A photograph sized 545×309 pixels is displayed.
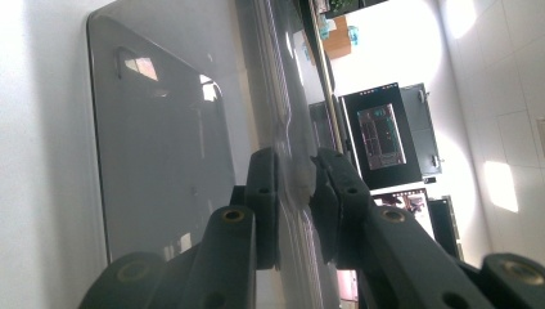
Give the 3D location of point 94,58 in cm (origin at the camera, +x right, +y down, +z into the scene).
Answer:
(-9.6, -5.2, 15.0)

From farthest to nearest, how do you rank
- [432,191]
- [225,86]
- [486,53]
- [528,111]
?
[432,191] → [486,53] → [528,111] → [225,86]

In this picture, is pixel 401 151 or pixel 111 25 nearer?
pixel 111 25

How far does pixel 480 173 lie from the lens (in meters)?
3.688

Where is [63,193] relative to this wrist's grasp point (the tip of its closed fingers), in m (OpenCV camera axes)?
(-0.102, 0.011, 0.012)

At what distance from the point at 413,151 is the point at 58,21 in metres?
1.726

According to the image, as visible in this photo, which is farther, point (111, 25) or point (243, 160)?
point (243, 160)

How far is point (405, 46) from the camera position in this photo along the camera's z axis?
3978 mm

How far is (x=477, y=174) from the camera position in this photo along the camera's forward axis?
3.753 meters

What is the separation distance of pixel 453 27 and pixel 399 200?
10.875 feet

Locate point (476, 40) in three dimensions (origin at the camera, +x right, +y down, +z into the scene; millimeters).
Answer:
(2425, -1344, 3290)

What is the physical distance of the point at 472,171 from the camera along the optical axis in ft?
12.423

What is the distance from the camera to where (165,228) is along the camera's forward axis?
0.181 metres

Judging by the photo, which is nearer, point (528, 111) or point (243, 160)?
point (243, 160)

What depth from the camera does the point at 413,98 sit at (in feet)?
13.176

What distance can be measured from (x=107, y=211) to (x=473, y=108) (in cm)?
440.5

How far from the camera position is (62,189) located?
12.4 centimetres

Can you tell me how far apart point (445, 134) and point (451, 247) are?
1.537 m

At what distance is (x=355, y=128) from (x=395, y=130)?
227mm

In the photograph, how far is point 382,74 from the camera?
4054 millimetres

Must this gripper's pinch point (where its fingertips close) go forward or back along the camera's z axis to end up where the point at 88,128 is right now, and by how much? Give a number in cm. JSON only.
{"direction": "forward", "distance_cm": 2.9}

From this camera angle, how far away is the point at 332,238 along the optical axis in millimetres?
78

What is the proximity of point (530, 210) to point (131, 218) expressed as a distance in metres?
4.020

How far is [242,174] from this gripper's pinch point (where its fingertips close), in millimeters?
209

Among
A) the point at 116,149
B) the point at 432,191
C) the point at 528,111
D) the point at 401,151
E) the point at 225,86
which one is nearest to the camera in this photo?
the point at 116,149

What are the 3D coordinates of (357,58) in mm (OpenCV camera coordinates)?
(1275, -1412, 4136)

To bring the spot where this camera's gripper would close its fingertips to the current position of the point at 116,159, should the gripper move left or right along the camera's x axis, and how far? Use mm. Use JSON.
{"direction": "left", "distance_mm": 94}
